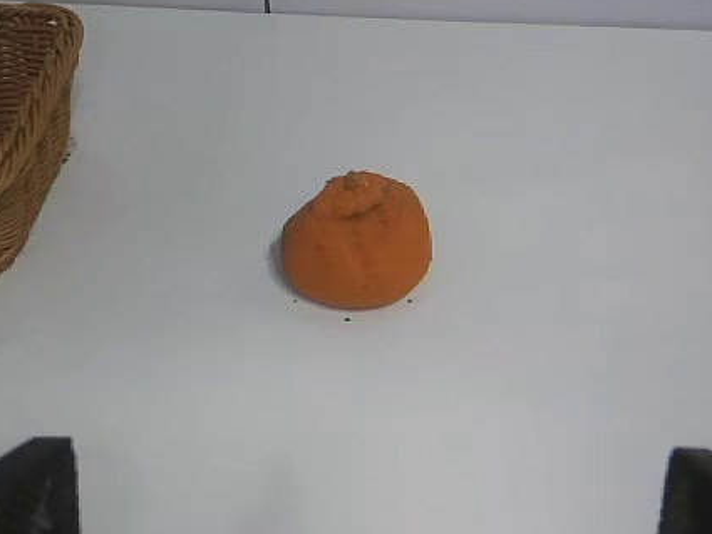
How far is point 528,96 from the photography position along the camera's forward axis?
0.638 meters

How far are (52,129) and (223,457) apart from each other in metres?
0.236

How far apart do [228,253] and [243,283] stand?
0.092 feet

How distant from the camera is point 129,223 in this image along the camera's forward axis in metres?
0.537

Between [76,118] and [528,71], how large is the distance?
33.7 centimetres

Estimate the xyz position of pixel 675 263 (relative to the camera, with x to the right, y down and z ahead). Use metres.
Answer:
(0.191, -0.002, 0.511)

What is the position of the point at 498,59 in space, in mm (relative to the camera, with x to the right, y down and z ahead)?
(112, -163, 677)

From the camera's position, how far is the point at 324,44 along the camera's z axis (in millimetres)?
691

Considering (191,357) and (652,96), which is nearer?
(191,357)

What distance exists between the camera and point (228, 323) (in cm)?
47.6

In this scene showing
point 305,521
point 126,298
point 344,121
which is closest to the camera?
point 305,521

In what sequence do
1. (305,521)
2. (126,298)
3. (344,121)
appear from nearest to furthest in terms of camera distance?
(305,521) → (126,298) → (344,121)

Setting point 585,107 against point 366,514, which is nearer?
point 366,514

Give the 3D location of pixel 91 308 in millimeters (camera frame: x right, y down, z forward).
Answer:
(-148, 24, 485)

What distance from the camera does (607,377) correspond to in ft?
1.471

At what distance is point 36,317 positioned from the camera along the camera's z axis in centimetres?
48.1

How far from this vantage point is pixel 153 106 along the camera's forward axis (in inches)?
24.72

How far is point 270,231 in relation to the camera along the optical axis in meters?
0.530

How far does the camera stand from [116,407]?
0.436m

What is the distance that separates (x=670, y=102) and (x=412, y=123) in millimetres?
192

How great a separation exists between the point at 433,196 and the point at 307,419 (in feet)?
0.624

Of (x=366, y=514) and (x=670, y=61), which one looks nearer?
(x=366, y=514)

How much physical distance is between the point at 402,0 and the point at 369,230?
0.320 m
